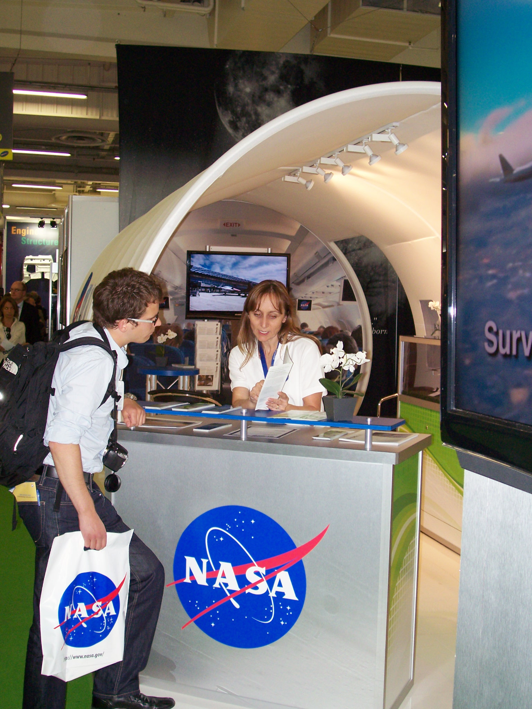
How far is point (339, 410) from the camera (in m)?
2.420
